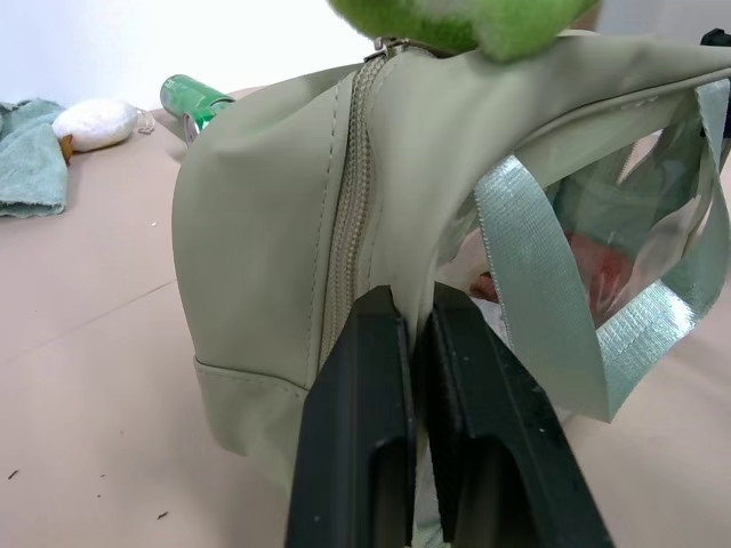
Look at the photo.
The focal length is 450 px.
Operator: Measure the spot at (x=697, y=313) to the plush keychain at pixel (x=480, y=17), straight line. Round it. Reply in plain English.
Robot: 6 inches
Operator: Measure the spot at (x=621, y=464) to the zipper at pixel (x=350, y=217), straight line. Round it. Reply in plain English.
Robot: 7 inches
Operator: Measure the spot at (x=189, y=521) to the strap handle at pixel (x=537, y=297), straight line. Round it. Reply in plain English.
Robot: 6 inches
